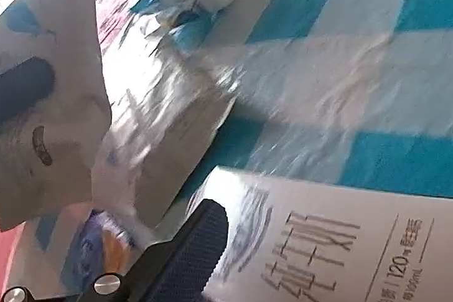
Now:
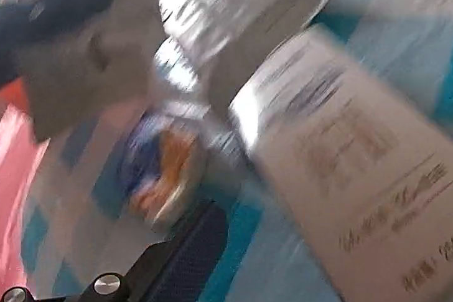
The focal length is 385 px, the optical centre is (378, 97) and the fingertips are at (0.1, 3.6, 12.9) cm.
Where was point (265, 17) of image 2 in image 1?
[179, 124]
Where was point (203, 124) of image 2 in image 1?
[133, 232]
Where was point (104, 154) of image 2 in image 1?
[68, 240]
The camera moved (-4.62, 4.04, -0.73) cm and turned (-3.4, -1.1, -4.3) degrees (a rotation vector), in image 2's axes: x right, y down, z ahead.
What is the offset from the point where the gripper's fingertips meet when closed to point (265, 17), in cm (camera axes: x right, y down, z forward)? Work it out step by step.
In image 1: (179, 124)
Lens distortion: too large to triangulate
Depth by eye: about 20.9 cm
Right of the camera: about -6.4 cm
Down from the camera: about -4.6 cm
Offset = (right, down, depth) - fingertips = (-6.4, -4.6, 20.9) - (0.1, 3.6, 12.9) = (-6.5, -8.2, 8.0) cm
Would closing now pinch that exact spot? no
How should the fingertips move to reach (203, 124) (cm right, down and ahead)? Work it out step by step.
In image 1: (133, 232)
Lens distortion: too large to triangulate
Depth by eye: about 20.8 cm
Right of the camera: about -10.3 cm
Down from the camera: about 1.6 cm
Offset = (right, down, depth) - fingertips = (-10.3, 1.6, 20.8) - (0.1, 3.6, 12.9) = (-10.4, -2.0, 7.9) cm
Would closing now pinch that exact spot? no
